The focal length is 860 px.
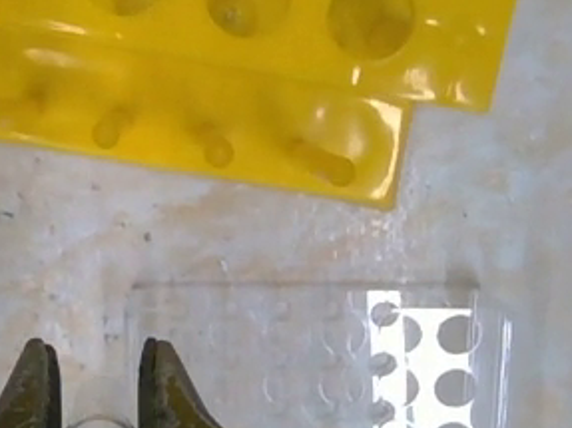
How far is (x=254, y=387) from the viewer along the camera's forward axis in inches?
13.07

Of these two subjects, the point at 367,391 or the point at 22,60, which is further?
the point at 367,391

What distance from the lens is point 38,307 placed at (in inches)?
12.53

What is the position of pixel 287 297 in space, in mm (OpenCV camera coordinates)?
(0, 32, 329)

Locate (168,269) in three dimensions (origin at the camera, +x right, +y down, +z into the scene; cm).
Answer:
(-4.5, 2.1, 32.2)

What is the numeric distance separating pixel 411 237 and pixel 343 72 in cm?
11.7

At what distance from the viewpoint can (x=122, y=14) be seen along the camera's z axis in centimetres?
22.0

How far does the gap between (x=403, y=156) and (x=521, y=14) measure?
63mm

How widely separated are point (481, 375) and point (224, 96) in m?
0.14

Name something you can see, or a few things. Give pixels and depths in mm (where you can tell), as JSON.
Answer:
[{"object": "clear well plate", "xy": [345, 395]}, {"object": "rack", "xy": [86, 36], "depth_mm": 220}]

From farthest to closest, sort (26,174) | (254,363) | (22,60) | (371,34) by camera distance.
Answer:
(254,363) → (26,174) → (22,60) → (371,34)

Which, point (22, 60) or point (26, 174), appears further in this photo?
point (26, 174)

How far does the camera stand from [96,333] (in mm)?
322

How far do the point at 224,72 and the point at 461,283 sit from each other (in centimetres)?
12.0

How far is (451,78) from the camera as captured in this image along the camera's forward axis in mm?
230

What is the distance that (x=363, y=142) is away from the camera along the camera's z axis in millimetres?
308

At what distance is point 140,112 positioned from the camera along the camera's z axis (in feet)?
0.98

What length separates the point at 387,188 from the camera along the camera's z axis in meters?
0.32
